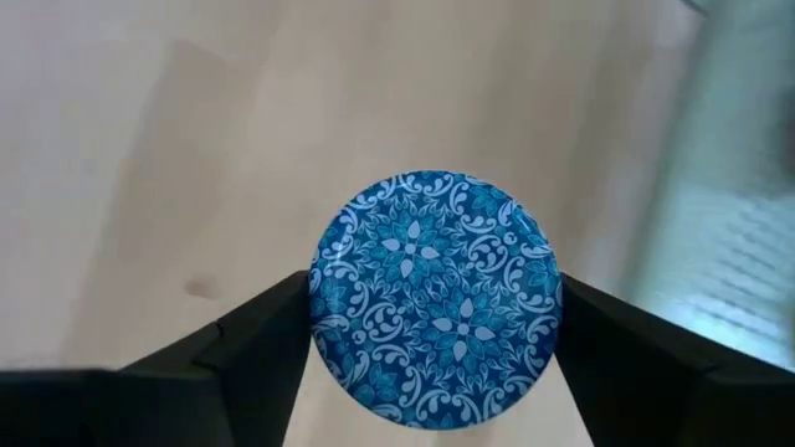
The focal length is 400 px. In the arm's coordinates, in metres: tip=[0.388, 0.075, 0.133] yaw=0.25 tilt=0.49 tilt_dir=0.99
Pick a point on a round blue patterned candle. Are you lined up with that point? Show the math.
Round blue patterned candle: at (437, 306)
Spot straight below the gripper: (434, 289)
Gap right in the picture ≈ -0.006 m
Gap up in the picture ≈ 0.000 m
Picture right, in the arm's axes = (cos(yaw), sin(yaw)) = (cos(0.25), sin(0.25)) = (0.969, 0.247)
Picture up, in the arm's axes = (-sin(yaw), cos(yaw)) = (-0.247, 0.969)
Move = gap right × picture right + gap up × picture up = -0.006 × (0.969, 0.247) + 0.000 × (-0.247, 0.969) = (-0.006, -0.001) m
New position = tip + move = (0.388, 0.075) + (-0.006, -0.001) = (0.382, 0.074) m
Distance to move = √((-0.006)² + (-0.001)²) = 0.006 m
Lined up (within 0.02 m)? 0.006 < 0.02, so yes
